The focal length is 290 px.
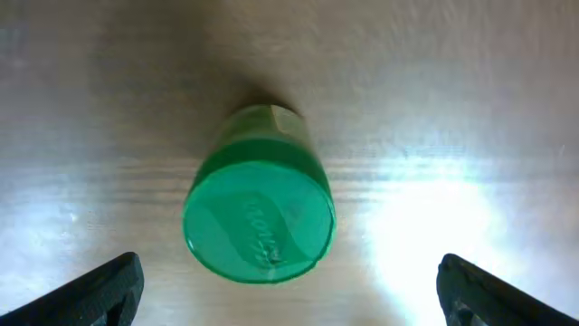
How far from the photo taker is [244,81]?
0.593 ft

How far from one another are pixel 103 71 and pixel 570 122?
0.307 m

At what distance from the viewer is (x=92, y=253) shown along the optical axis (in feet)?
0.771

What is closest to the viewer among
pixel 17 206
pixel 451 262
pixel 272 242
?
pixel 451 262

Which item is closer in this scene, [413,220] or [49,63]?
[49,63]

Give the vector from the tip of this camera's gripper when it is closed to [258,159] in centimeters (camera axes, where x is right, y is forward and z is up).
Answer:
(-1.1, 1.6, 3.6)

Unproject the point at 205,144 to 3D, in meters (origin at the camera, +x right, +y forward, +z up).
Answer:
(-0.055, 0.198, 0.012)

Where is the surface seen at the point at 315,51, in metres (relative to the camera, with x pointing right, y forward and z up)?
(0.017, 0.175, 0.066)

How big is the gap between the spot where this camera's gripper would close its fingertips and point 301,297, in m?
0.192

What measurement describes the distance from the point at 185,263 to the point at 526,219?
0.923ft

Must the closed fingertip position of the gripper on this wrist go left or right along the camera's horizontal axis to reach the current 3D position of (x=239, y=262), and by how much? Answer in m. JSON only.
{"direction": "left", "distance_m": 0.020}

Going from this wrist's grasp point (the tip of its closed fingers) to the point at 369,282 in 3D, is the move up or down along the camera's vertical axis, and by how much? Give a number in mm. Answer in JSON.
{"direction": "down", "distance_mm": 73}

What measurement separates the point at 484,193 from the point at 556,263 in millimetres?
115

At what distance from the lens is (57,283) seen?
0.815 ft

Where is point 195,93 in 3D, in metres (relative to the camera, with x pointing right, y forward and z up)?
(-0.057, 0.183, 0.043)

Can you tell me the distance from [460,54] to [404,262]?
168mm

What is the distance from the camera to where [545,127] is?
0.201 m

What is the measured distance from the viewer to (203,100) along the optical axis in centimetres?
18.5

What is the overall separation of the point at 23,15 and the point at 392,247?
0.951 ft

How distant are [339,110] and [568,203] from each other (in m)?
0.203

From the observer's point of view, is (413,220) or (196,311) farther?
(196,311)

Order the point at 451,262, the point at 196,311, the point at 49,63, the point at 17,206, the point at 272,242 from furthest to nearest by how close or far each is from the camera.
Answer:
the point at 196,311 → the point at 17,206 → the point at 49,63 → the point at 272,242 → the point at 451,262

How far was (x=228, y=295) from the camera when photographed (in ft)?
0.857

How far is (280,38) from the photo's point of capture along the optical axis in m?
0.171

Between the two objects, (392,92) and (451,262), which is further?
(392,92)

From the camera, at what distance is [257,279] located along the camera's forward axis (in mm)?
125

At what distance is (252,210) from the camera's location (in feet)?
0.378
